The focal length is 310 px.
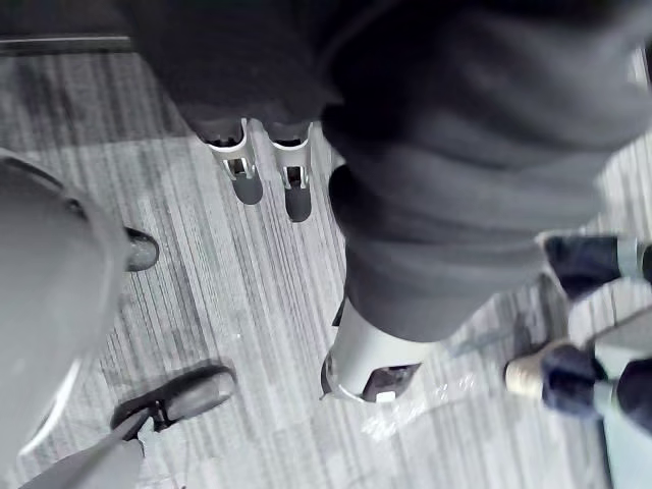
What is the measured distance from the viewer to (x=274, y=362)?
627 millimetres

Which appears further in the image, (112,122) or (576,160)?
(112,122)

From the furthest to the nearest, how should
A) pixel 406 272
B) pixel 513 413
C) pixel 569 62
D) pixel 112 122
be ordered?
pixel 513 413
pixel 112 122
pixel 406 272
pixel 569 62

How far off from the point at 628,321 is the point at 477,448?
66.1cm

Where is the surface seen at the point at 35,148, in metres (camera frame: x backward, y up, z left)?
(-0.498, 0.180, 0.481)

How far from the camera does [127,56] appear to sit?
0.539m

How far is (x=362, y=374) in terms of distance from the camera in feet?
0.666

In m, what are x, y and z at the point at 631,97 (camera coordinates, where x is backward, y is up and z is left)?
(-0.090, 0.048, -0.090)

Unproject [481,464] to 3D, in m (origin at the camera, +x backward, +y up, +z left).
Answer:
(-0.798, -0.533, -0.391)

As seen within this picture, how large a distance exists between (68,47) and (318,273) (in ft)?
1.875

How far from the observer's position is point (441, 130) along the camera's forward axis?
0.332ft

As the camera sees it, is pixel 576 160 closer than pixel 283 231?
Yes

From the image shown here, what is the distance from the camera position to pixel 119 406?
1.808ft

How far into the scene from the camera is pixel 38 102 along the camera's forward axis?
49.9 cm

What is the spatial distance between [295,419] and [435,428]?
0.356m

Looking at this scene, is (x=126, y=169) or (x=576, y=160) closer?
(x=576, y=160)

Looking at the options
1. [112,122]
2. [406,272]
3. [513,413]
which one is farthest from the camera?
[513,413]

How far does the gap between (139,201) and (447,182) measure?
0.588 m

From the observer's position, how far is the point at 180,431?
578 millimetres

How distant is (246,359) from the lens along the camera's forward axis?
0.611 metres

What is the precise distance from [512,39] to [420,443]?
842 mm

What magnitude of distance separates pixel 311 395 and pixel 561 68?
670mm

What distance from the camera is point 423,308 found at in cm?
15.6
